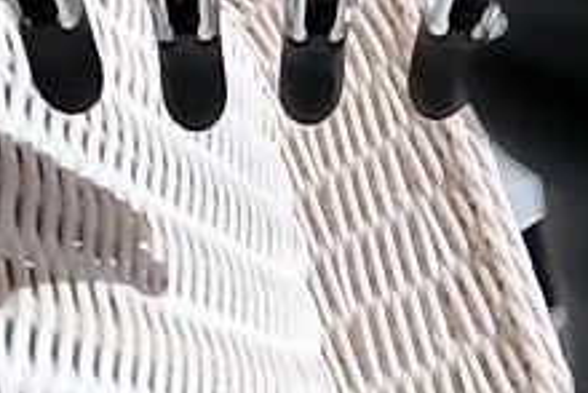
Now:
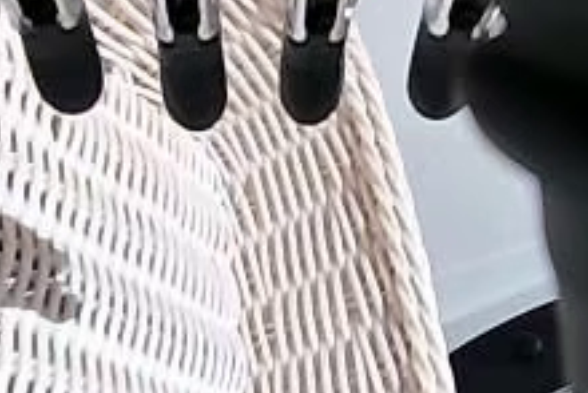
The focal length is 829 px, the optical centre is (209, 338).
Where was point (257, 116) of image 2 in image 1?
hidden
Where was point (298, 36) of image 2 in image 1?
on the gripper
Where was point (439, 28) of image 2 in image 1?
on the gripper
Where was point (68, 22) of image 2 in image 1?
on the gripper
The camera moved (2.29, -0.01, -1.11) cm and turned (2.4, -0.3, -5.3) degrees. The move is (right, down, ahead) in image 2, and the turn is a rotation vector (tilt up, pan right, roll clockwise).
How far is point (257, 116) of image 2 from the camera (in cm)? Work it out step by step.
In image 1: hidden, so can't triangulate
Estimated depth: about 27.6 cm
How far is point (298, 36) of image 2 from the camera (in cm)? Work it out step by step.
In image 1: it moves with the camera, so can't triangulate
Estimated depth: about 13.4 cm
